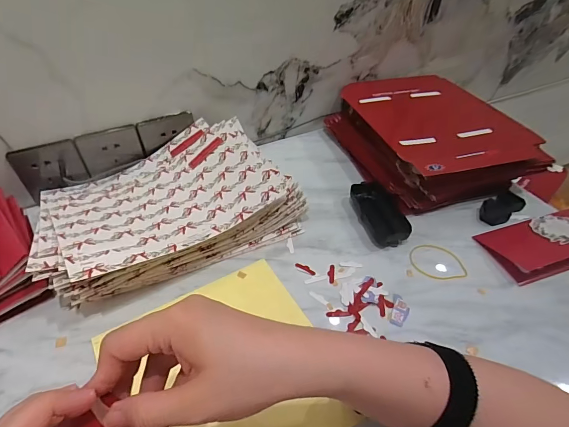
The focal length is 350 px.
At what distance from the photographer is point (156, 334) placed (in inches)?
8.09

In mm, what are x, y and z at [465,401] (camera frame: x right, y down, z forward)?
(120, 125, 234)

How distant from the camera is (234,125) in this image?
527 mm

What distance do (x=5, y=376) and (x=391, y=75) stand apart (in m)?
0.739

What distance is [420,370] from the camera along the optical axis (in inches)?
9.19

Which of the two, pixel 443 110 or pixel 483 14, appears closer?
pixel 443 110

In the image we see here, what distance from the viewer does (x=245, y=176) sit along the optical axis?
1.528 feet

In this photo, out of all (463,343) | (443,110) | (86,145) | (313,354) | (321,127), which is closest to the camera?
(313,354)

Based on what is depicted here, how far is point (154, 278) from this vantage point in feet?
1.373

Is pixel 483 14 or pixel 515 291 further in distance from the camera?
pixel 483 14

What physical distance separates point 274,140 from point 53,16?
36.0 centimetres

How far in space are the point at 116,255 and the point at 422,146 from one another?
42.3 centimetres

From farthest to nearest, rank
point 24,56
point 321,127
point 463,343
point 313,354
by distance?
point 321,127
point 24,56
point 463,343
point 313,354

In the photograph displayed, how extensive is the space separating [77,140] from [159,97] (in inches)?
5.17

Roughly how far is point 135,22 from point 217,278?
1.114ft

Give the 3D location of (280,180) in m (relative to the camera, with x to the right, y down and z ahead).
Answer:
(-0.006, -0.042, 0.447)

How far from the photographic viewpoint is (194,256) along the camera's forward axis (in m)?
0.434

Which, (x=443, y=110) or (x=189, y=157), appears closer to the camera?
(x=189, y=157)

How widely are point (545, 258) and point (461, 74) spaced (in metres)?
0.487

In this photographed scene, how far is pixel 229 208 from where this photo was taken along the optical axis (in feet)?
1.438

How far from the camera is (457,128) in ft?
1.790

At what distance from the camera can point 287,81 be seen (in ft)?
1.947

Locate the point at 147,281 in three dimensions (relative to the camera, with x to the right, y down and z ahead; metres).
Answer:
(-0.164, 0.081, 0.415)
